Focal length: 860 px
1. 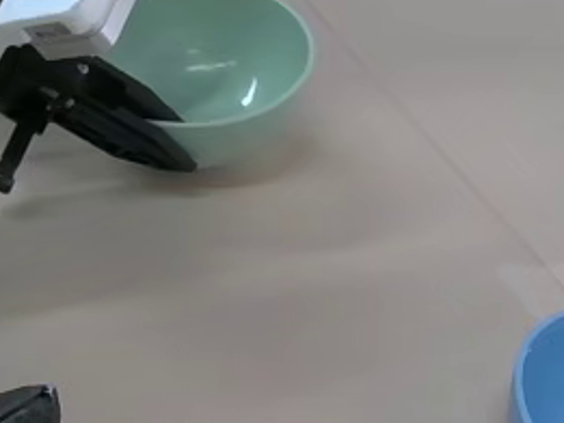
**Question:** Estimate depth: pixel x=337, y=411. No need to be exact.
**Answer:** 35 cm.

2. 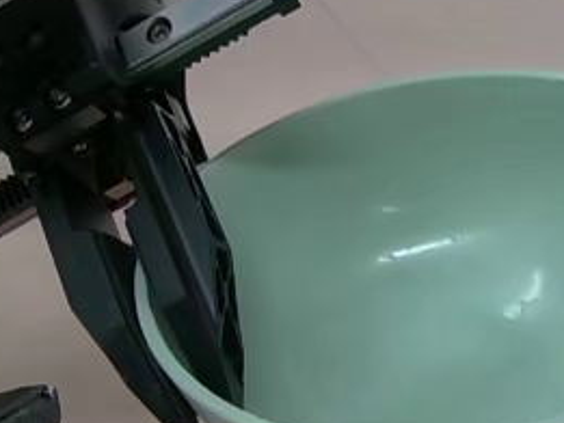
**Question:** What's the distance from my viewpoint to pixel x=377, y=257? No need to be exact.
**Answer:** 25 cm.

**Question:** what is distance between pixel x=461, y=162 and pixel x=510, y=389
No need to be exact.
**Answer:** 6 cm.

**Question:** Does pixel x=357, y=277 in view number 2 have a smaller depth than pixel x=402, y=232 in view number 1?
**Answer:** Yes.

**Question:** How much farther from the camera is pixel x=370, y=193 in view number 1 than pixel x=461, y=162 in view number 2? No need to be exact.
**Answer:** 25 cm.

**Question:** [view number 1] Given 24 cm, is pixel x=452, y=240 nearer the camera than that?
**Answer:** No.

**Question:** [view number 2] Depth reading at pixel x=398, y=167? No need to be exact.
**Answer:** 25 cm.

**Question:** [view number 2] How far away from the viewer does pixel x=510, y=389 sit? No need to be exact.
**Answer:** 22 cm.

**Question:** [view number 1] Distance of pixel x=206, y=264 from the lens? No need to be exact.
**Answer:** 41 cm.

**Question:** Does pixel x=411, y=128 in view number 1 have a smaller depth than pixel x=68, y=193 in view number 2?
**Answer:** No.

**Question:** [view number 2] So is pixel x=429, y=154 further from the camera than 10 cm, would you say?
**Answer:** Yes.

